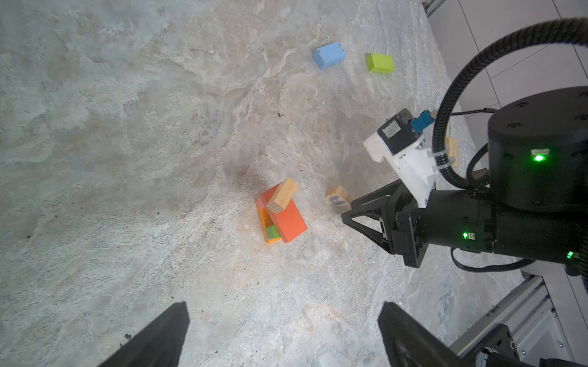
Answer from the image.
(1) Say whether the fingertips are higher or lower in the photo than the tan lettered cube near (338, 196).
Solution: Lower.
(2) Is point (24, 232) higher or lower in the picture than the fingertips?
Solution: Higher.
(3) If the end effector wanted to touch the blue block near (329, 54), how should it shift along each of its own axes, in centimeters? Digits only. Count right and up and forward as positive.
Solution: [8.8, 13.4, 38.2]
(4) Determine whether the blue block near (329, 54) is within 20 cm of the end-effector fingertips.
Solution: No.
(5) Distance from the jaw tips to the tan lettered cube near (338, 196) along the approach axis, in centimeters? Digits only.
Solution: 21.4
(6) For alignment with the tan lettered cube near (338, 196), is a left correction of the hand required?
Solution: No.
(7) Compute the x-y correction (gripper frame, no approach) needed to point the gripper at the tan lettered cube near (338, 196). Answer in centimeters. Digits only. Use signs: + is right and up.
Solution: [8.5, -5.4]
